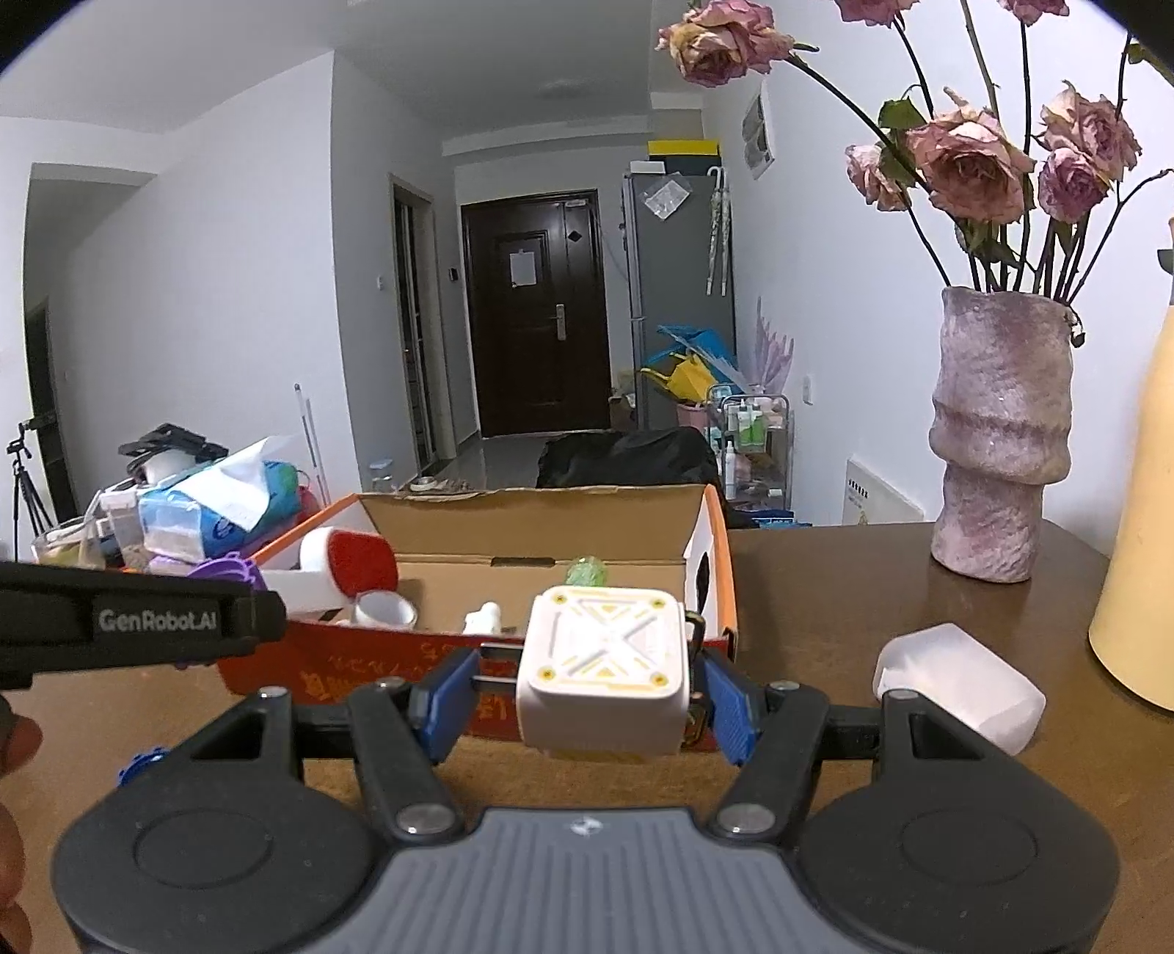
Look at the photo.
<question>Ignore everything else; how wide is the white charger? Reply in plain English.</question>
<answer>Roughly 1.5 inches.</answer>
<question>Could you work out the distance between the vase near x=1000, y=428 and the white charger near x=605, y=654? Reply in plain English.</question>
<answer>Best guess: 15.3 inches.</answer>
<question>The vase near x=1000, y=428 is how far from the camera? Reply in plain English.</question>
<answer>About 13.0 inches.</answer>
